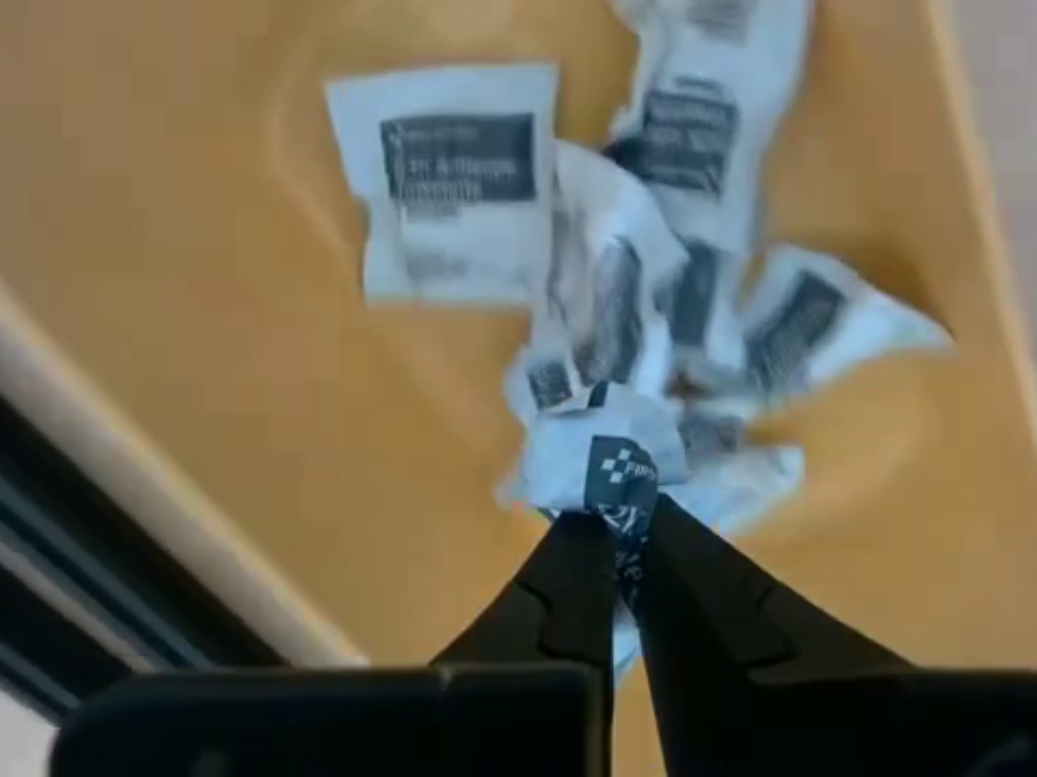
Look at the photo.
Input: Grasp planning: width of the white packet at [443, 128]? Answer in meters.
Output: 0.047
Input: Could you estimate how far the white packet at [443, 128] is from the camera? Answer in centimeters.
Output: 15.4
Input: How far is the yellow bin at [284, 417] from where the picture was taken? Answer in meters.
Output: 0.136
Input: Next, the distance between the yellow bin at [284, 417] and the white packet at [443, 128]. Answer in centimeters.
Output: 7.2
